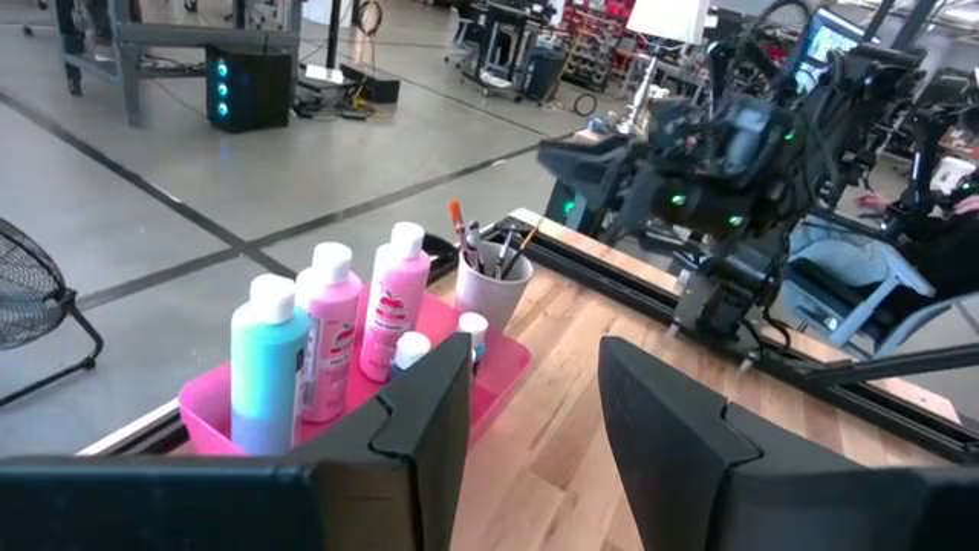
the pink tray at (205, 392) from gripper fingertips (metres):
0.34
